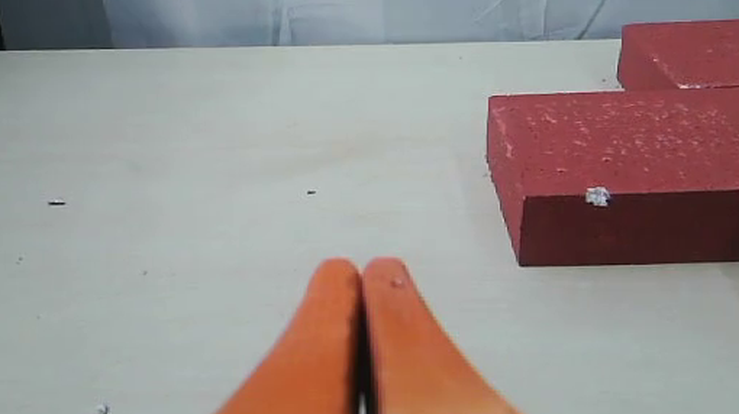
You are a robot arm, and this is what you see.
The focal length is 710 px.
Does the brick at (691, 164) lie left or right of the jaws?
Right, that's it.
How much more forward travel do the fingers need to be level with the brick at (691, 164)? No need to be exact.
27 centimeters ahead.
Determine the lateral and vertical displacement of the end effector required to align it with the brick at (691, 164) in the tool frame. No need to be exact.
You'd move 19 centimeters to the right and 9 centimeters down.
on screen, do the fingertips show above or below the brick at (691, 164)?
In the photo, the fingertips are below the brick at (691, 164).
